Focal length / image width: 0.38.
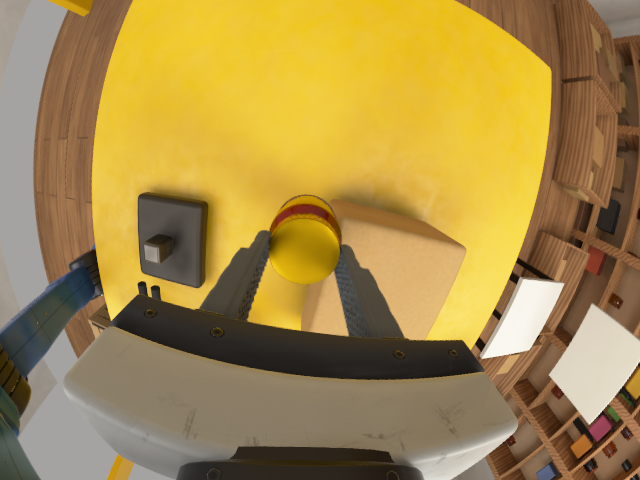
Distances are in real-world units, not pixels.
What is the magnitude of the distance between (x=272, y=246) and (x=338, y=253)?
52 mm

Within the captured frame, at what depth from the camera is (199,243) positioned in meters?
0.372

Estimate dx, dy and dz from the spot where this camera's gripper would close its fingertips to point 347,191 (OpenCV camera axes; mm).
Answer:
(59, -88, 181)

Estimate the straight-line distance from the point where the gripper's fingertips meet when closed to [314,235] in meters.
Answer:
0.026

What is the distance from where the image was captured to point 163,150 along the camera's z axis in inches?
13.68

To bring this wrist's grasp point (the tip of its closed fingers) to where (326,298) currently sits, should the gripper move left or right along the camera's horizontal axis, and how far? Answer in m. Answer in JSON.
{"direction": "right", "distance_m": 0.022}

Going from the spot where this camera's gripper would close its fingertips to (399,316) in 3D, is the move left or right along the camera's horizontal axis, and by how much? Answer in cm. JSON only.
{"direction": "right", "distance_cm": 12.1}

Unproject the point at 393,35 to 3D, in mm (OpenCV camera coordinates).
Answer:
(126, -350, 301)

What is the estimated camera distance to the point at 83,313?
1.291 m

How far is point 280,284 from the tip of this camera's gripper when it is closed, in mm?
248

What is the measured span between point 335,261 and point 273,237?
0.053 metres

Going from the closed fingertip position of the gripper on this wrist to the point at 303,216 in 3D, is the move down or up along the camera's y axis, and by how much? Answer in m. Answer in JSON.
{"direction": "up", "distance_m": 0.027}

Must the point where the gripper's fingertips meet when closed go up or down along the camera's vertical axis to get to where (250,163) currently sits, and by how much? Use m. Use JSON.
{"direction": "up", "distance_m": 0.131}

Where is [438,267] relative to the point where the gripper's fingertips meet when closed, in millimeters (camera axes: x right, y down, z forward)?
(165, 26, 77)

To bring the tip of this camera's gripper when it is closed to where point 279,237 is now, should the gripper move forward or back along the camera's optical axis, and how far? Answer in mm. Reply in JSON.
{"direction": "back", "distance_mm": 21}

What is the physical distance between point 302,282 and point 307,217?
55mm

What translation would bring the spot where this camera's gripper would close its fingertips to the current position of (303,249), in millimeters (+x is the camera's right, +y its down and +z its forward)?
(1, -2, -17)

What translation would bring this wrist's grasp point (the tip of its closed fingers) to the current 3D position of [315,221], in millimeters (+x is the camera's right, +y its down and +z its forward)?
(11, -23, -24)

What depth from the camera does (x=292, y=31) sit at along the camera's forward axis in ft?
0.970

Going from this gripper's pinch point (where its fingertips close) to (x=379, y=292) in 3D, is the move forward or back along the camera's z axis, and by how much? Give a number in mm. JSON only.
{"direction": "back", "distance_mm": 72}
